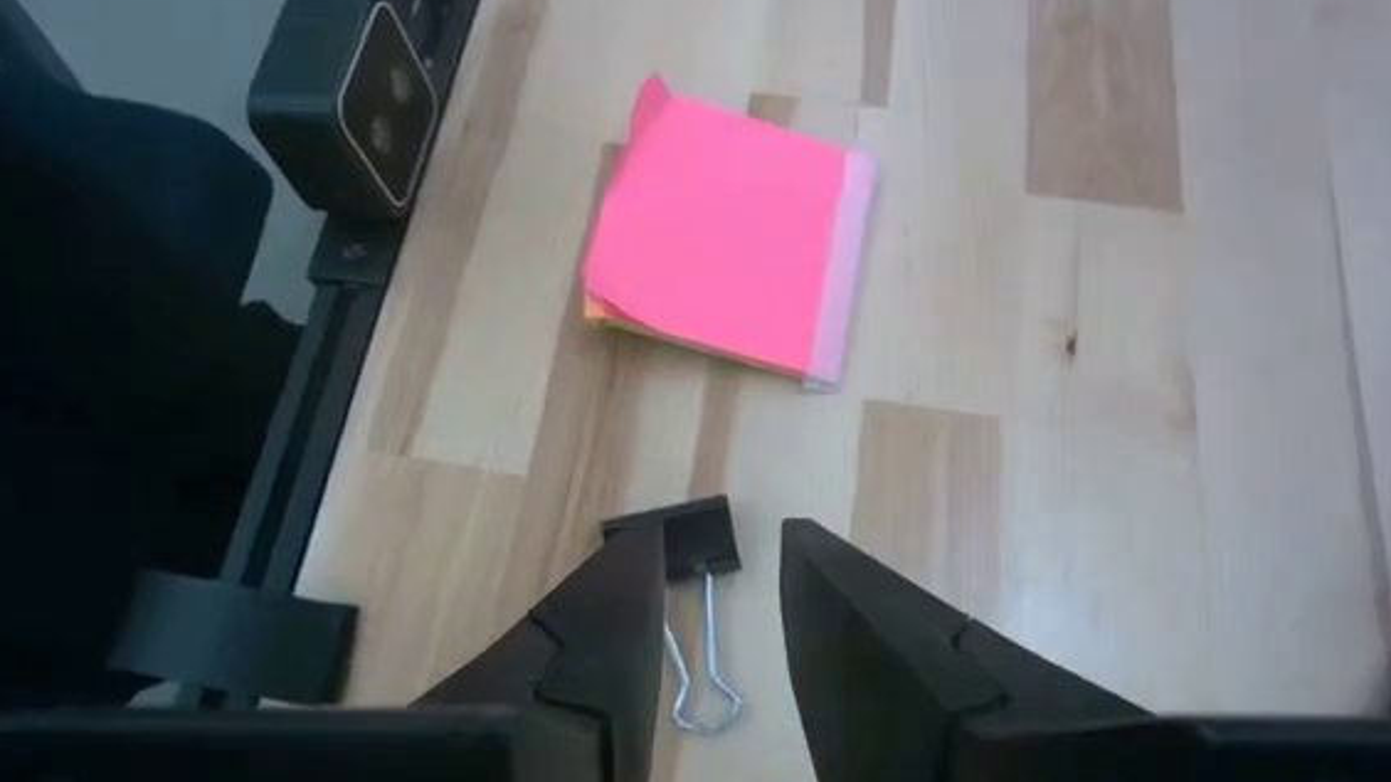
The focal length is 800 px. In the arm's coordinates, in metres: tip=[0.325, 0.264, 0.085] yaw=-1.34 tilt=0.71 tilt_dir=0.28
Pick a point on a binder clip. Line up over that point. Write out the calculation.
Binder clip: pixel (696, 524)
Going straight down, the gripper lands at: (706, 619)
Gap right in the image ≈ -0.003 m
Gap up in the image ≈ 0.023 m
Image right, in the arm's axes = (cos(yaw), sin(yaw)) = (cos(-1.34), sin(-1.34)) = (0.229, -0.973)
Image up, in the arm's axes = (-sin(yaw), cos(yaw)) = (0.973, 0.229)
Move = gap right · image right + gap up · image up = -0.003 · (0.229, -0.973) + 0.023 · (0.973, 0.229) = (0.022, 0.008) m
Target = tip + move = (0.325, 0.264) + (0.022, 0.008) = (0.347, 0.272) m
Distance to move = √(0.022² + 0.008²) = 0.023 m
Lined up before the move (within 0.02 m)? 0.023 ≥ 0.02, so no
